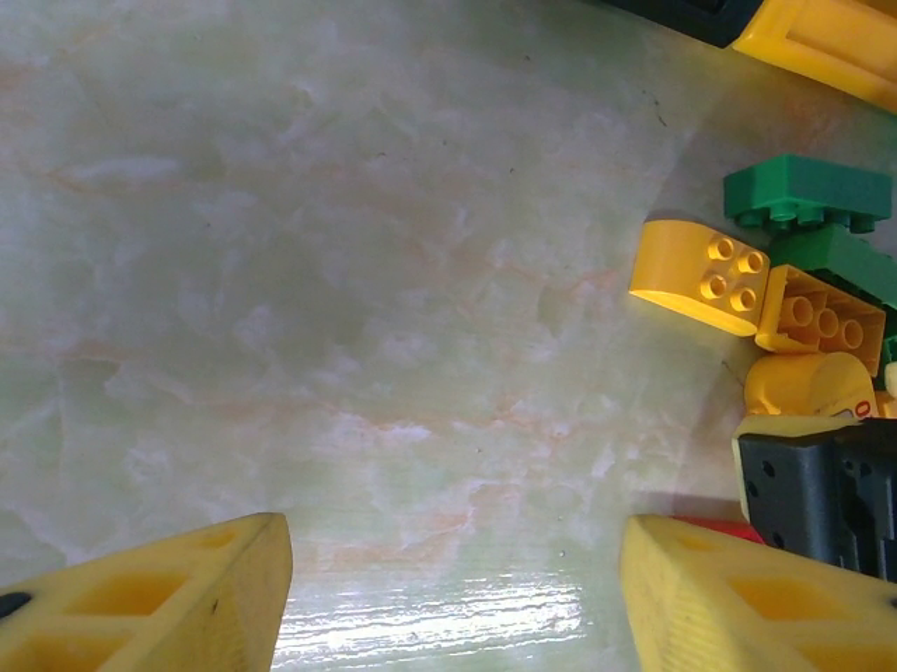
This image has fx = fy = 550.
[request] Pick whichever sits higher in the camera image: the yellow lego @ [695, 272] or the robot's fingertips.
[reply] The yellow lego @ [695, 272]
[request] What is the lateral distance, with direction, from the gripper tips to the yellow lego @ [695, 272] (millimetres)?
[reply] Right 95 mm
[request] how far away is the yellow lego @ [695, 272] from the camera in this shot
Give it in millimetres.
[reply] Approx. 219 mm
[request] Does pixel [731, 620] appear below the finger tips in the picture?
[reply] Yes
